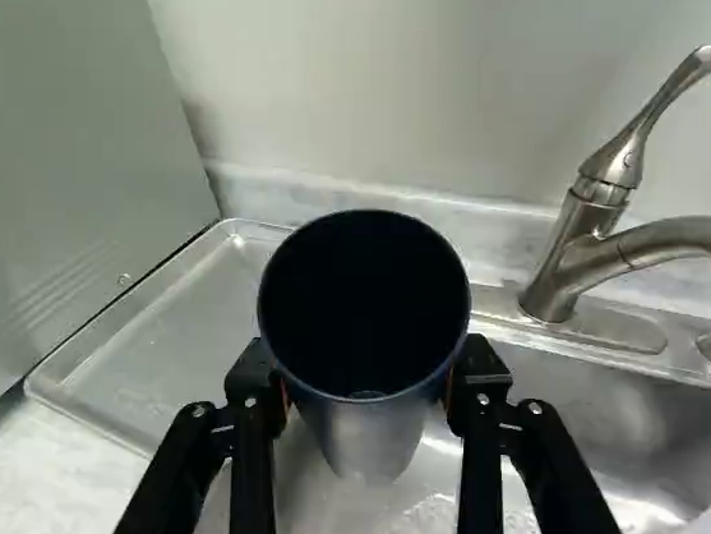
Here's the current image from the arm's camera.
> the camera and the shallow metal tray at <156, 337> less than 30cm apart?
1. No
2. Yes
1.
